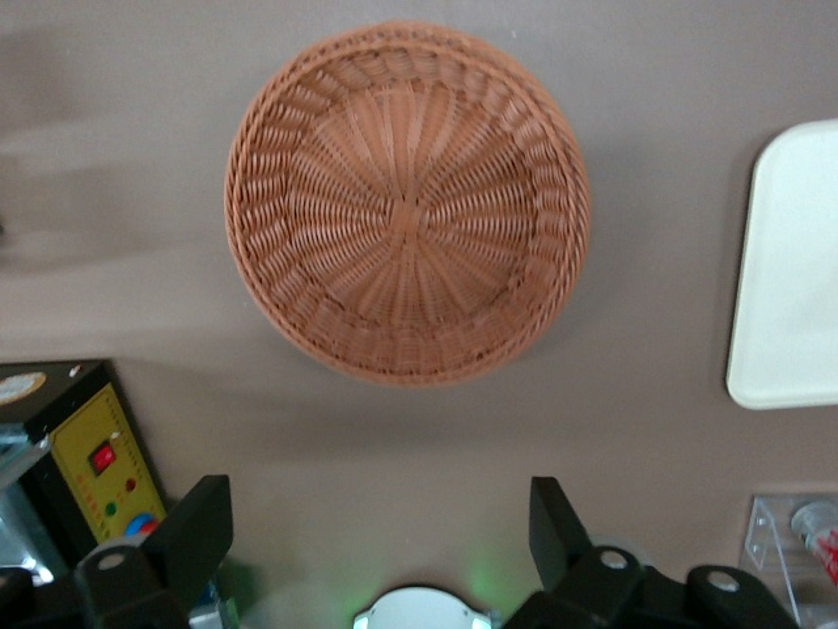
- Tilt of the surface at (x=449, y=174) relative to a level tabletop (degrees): 0
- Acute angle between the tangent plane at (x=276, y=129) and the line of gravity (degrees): 30
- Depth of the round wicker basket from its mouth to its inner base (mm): 46
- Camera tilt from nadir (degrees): 25
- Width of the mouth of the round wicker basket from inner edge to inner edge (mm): 274
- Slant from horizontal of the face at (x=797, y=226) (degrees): 1
